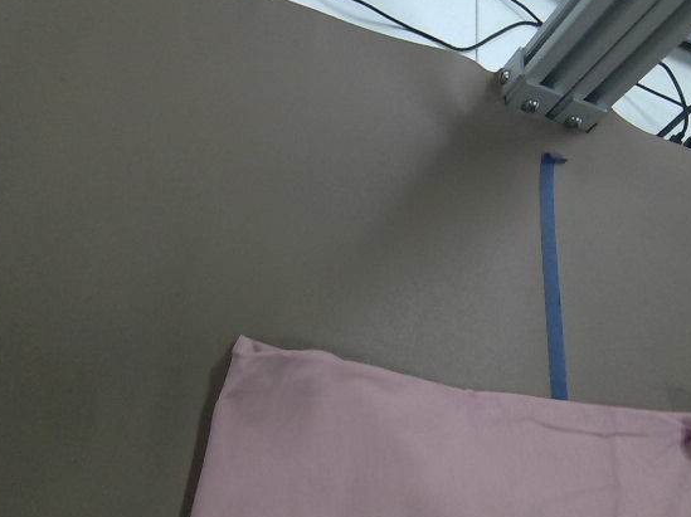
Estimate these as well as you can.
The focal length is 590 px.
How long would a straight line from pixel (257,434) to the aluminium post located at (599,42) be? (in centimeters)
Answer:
27.9 cm
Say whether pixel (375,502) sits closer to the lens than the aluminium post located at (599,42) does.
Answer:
yes
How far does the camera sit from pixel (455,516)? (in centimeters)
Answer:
25.4 cm
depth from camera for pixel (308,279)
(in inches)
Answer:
11.0 in
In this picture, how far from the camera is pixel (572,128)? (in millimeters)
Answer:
396 mm
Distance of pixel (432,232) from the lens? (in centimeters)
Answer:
31.8 cm
